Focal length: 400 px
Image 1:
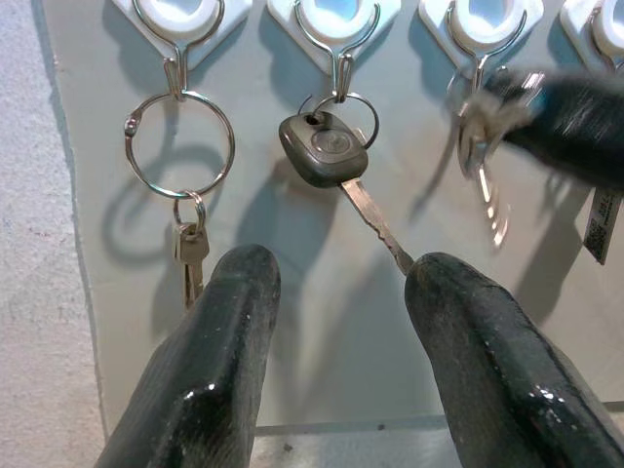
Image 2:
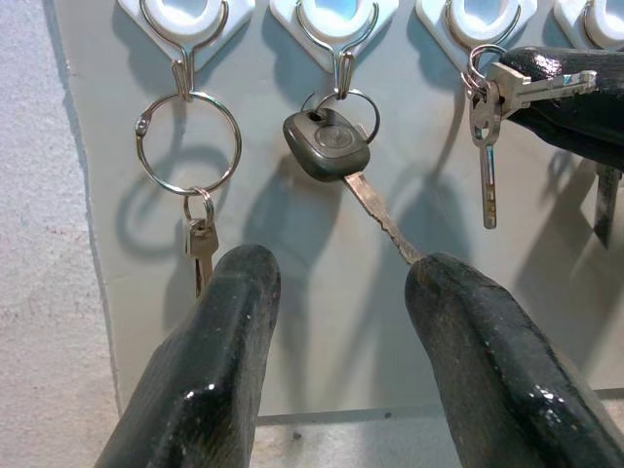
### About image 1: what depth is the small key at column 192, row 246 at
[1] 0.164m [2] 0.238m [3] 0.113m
[1] 0.164m

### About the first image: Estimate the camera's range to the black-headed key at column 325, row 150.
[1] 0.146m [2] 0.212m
[1] 0.146m

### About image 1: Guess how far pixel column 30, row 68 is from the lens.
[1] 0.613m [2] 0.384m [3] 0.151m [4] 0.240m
[3] 0.151m

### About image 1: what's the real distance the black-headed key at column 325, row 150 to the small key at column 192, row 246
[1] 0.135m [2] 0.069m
[2] 0.069m

